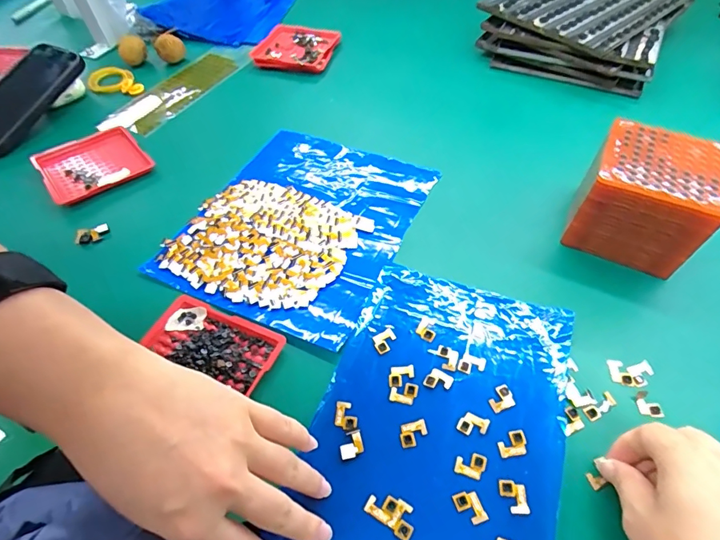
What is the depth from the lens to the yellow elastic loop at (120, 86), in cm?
56.4
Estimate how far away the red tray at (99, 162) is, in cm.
46.2
